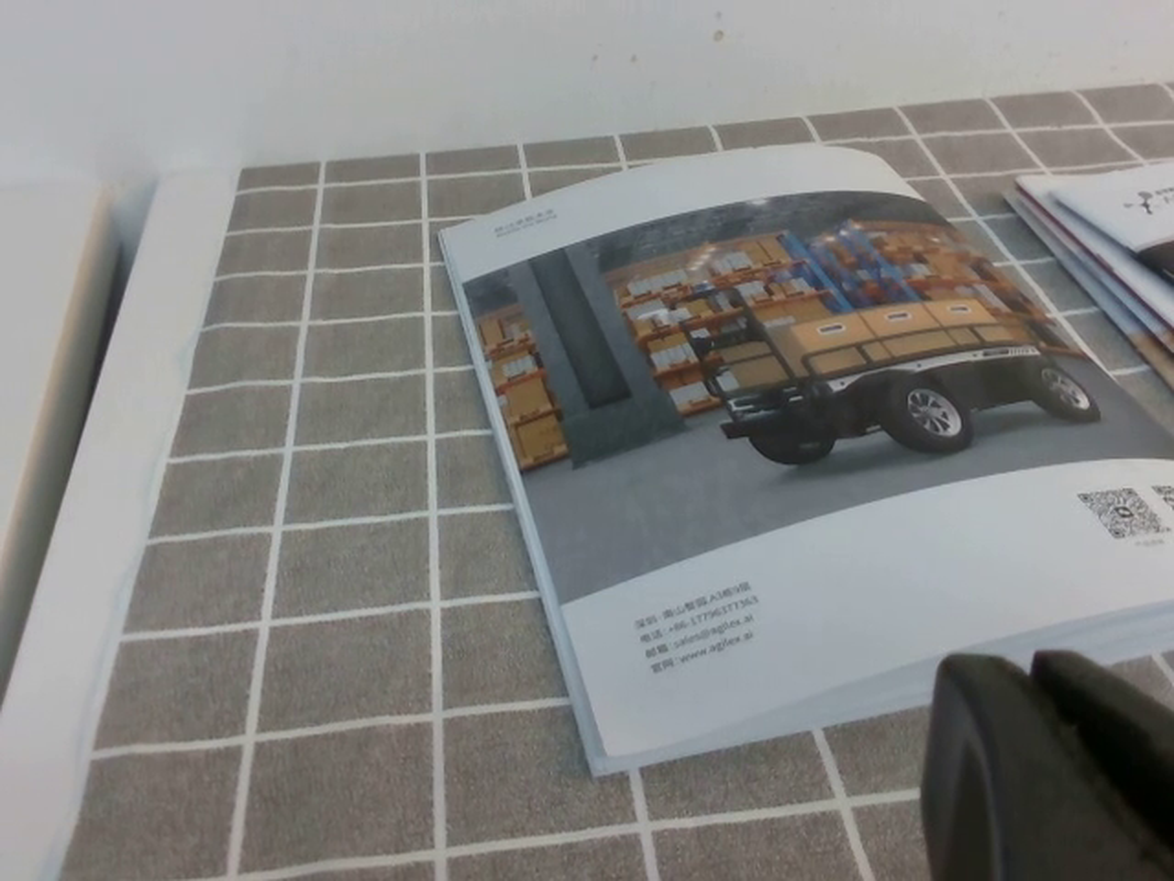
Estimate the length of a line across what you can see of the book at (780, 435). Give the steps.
Physical span ≈ 20.9 cm
Endpoints: (512, 496), (1096, 365)
Span in pixels = sqrt((1096 - 512)^2 + (496 - 365)^2) = 599 px
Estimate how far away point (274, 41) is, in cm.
50.8
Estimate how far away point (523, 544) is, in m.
0.339
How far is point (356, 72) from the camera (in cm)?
52.5
